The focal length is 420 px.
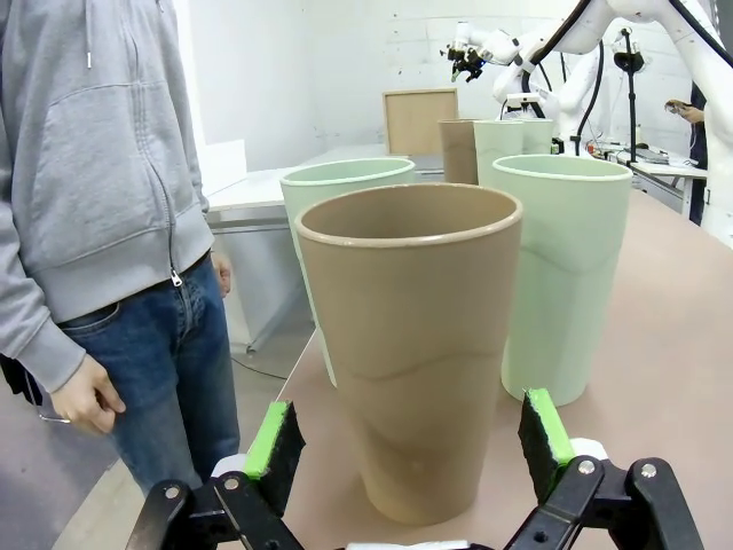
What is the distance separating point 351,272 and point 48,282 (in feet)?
1.584

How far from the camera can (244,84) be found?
2.058 metres

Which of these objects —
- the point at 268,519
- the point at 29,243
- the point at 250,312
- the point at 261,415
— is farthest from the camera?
the point at 250,312

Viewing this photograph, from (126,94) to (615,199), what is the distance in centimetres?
53.4

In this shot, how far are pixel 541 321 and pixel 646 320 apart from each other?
0.641 feet

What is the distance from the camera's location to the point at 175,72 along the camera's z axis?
0.549 meters

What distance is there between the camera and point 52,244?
0.393 m

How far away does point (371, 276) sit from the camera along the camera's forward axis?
0.127 meters

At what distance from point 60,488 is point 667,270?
78.82 inches

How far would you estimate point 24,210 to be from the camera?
37.1 centimetres

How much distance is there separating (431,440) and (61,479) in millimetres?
1867

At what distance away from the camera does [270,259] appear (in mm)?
2320

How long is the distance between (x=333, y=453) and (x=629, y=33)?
7.424ft

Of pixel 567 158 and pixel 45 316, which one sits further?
pixel 45 316

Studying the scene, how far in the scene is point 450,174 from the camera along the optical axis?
79.1 cm

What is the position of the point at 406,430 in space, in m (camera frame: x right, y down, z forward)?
(0.015, 0.059, 0.159)

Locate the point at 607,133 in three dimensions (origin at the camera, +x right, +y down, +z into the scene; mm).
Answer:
(1820, -1133, 2660)

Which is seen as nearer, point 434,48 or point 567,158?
point 567,158

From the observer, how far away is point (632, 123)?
1.795m

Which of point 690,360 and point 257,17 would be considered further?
point 257,17

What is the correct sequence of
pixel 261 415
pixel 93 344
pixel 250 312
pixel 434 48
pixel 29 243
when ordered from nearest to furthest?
pixel 29 243 < pixel 93 344 < pixel 261 415 < pixel 250 312 < pixel 434 48

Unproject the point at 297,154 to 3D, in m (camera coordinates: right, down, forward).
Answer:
(-0.515, -0.923, 2.867)

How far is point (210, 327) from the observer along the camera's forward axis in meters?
0.648
